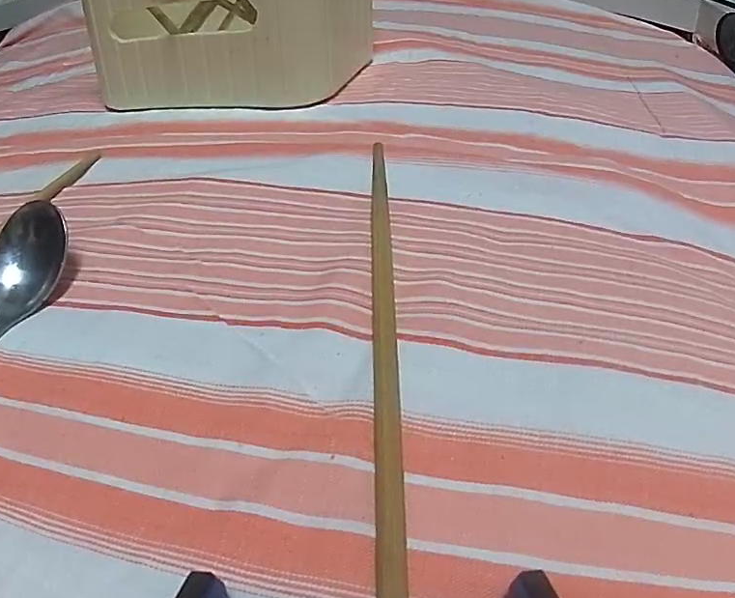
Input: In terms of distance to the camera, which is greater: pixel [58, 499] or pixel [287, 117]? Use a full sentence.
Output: Of the two, pixel [58, 499] and pixel [287, 117], the farther is pixel [287, 117].
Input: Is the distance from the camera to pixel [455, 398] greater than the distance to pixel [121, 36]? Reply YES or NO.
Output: NO
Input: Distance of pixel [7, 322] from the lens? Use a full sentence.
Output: The depth of pixel [7, 322] is 18.1 centimetres.
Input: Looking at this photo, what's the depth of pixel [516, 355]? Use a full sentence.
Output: Seen from the camera, pixel [516, 355] lies at a depth of 16.3 centimetres.
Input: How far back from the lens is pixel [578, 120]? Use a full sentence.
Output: From where the picture was taken, pixel [578, 120] is about 29.7 centimetres away.
